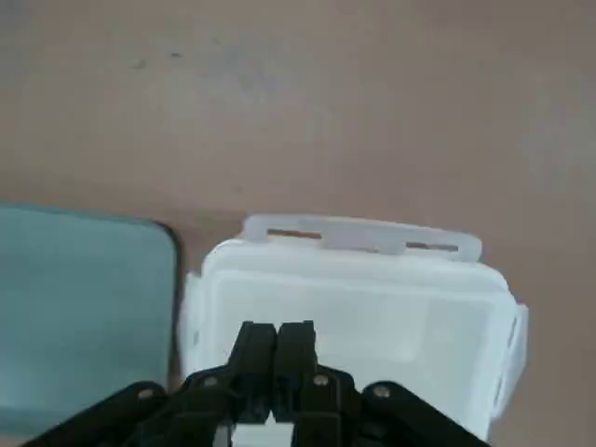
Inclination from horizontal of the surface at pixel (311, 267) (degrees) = 3°
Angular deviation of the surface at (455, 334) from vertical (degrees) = 10°
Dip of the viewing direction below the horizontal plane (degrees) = 80°
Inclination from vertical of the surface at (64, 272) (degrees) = 90°
